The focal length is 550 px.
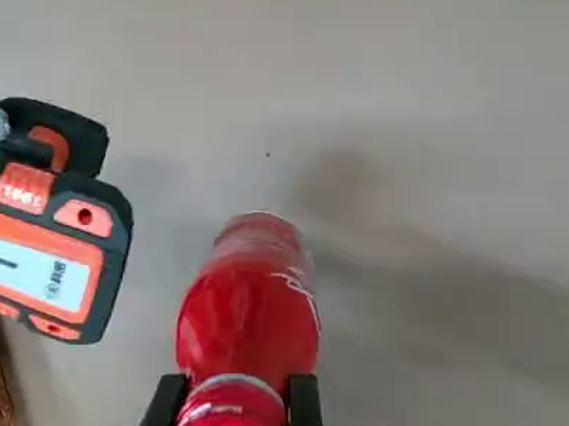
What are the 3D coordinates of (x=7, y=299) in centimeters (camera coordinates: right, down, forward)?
(-12.2, 3.8, 24.0)

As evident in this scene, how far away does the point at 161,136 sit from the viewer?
0.537m

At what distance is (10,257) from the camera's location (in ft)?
0.755

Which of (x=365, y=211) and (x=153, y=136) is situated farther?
(x=153, y=136)

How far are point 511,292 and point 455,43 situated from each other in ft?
0.538

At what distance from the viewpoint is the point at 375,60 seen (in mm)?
398

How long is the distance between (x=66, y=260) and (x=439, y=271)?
23.3cm

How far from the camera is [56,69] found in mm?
665

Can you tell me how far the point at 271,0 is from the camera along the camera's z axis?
46.2cm

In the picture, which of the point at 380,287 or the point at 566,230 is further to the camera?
the point at 380,287

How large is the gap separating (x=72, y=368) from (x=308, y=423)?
21.82 inches

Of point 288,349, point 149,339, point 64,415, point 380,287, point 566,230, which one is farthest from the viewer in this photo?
point 64,415

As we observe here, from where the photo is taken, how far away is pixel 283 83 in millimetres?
449

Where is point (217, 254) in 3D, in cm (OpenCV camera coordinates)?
(-2.5, 1.6, 20.9)

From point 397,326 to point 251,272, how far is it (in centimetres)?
21.7

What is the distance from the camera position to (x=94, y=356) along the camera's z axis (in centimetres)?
58.0

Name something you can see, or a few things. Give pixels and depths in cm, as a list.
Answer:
- scanner (7, 240): 22.9 cm
- bottle (244, 325): 16.3 cm

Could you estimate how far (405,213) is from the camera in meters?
0.377
